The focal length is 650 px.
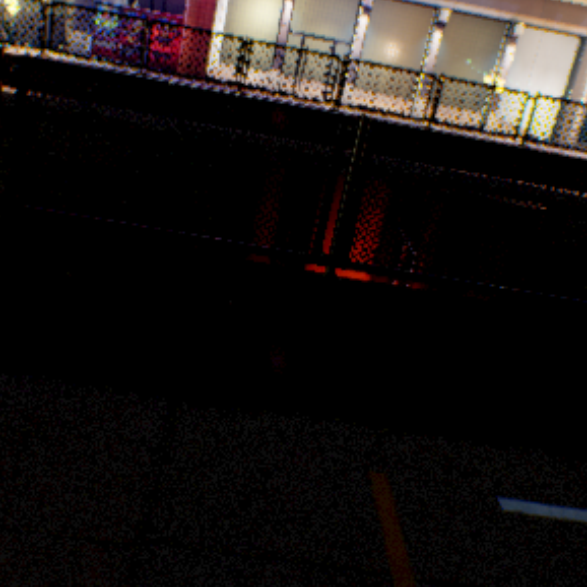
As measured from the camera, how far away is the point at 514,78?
29984 millimetres

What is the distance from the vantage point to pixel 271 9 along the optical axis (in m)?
29.9

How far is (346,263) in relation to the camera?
5.03m

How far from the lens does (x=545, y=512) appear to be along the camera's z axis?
456 centimetres
